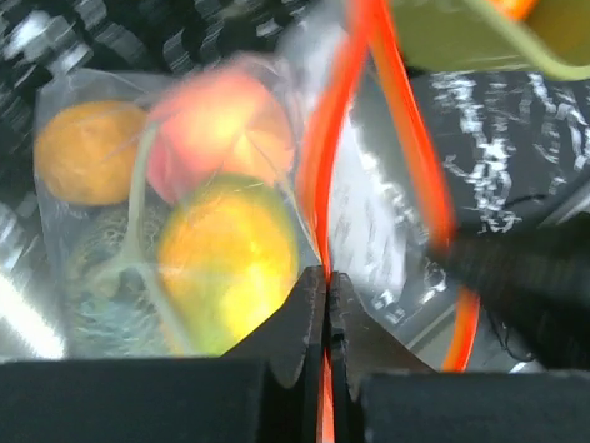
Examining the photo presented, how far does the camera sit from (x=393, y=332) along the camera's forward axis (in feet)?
1.653

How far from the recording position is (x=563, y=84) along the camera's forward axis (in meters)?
0.545

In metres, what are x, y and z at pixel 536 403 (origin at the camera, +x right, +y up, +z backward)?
(0.017, -0.012, -0.032)

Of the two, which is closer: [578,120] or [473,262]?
[473,262]

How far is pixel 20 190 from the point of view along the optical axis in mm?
351

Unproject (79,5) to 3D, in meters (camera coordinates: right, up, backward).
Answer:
(-0.148, 0.149, -0.346)

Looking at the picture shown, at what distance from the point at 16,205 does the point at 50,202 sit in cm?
2.2

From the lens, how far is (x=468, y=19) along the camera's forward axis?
0.291 meters

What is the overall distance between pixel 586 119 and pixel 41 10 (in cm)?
58.1

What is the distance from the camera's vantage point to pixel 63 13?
343 millimetres

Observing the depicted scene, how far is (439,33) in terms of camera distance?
0.334 metres

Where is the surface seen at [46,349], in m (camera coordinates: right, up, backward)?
(-0.182, -0.095, -0.374)

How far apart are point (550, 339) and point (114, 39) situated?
33.9 centimetres

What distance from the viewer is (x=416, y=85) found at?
18.32 inches

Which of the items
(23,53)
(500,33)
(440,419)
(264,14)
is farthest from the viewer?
(264,14)

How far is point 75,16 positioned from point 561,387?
1.271ft

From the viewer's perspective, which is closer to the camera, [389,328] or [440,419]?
[440,419]

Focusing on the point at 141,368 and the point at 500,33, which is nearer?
the point at 141,368

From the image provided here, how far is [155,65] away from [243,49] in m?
0.070

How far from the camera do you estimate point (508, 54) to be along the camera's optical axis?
0.305 metres

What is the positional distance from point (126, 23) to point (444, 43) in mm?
230

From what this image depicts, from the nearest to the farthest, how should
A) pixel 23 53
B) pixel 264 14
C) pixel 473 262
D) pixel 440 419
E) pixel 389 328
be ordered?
pixel 440 419, pixel 473 262, pixel 23 53, pixel 264 14, pixel 389 328

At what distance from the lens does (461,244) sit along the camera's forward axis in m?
0.189
